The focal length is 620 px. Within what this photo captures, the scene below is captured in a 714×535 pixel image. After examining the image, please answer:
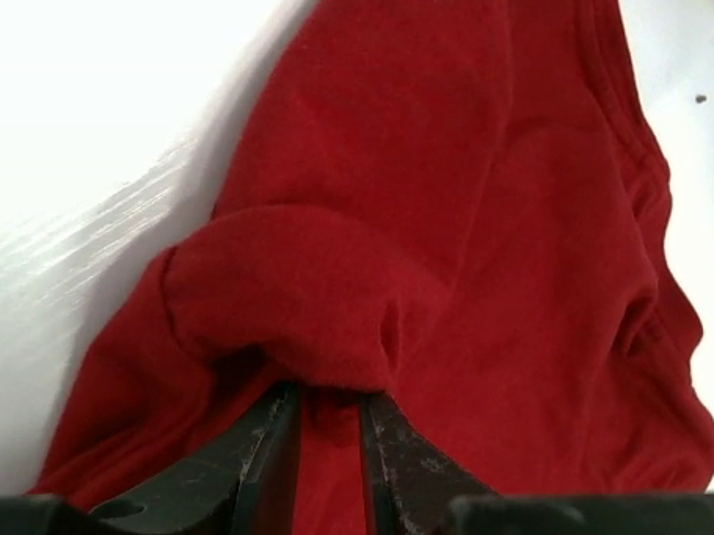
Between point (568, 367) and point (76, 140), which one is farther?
point (568, 367)

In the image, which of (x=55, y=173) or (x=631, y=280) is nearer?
(x=55, y=173)

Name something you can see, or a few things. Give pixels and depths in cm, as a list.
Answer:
- red shirt (317, 306): 12.9 cm

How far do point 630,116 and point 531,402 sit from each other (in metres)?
0.131

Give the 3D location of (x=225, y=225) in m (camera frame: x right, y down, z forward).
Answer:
(-0.028, -0.009, 0.131)

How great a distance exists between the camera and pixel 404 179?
0.171 meters

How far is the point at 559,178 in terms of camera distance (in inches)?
9.42

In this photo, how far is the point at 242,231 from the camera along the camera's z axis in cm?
13.0

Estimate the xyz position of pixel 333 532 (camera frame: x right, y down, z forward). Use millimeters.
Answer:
(-7, 81, 183)

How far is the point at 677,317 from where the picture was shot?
29.4 centimetres

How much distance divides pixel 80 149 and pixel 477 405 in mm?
162

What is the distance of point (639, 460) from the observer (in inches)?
12.51

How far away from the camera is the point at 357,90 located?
159 mm

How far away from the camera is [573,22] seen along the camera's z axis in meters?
0.232

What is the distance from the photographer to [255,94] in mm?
152

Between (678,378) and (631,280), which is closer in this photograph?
(631,280)

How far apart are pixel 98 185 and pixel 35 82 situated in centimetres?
2.2

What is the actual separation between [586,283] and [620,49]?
0.093 m
